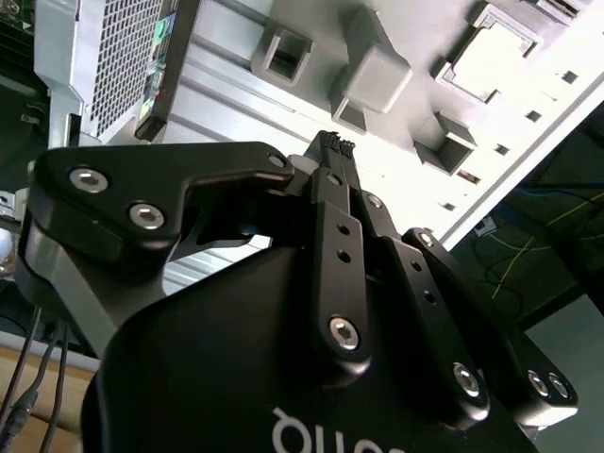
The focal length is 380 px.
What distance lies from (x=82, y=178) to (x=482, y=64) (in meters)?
0.32

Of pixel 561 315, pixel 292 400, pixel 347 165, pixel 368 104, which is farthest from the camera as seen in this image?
pixel 561 315

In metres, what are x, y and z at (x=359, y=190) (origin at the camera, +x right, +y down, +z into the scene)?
(0.022, -0.013, 0.138)

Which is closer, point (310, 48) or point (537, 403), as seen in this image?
point (537, 403)

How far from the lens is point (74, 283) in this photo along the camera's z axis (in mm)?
72

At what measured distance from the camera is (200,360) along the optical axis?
61mm

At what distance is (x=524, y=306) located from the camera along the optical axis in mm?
1707

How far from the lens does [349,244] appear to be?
0.10 m

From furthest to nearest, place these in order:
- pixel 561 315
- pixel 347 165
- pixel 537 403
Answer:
pixel 561 315 > pixel 347 165 > pixel 537 403

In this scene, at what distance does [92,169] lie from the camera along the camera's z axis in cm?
7.8

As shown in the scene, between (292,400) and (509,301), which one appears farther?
(509,301)

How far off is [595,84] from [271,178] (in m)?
0.36

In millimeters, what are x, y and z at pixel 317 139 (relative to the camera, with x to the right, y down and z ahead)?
(8, -39, 169)

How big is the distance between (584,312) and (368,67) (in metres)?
1.85

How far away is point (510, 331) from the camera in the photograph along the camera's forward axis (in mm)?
103

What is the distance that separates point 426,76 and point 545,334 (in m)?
1.82

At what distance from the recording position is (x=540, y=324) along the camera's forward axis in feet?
5.66

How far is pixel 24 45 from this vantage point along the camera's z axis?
1.023 feet

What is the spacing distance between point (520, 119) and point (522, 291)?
1.56 meters

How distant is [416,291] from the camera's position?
0.09 metres

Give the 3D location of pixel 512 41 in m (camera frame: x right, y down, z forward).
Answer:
(0.167, -0.144, 0.290)

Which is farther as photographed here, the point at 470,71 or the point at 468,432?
the point at 470,71

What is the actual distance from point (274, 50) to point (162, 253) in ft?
0.82
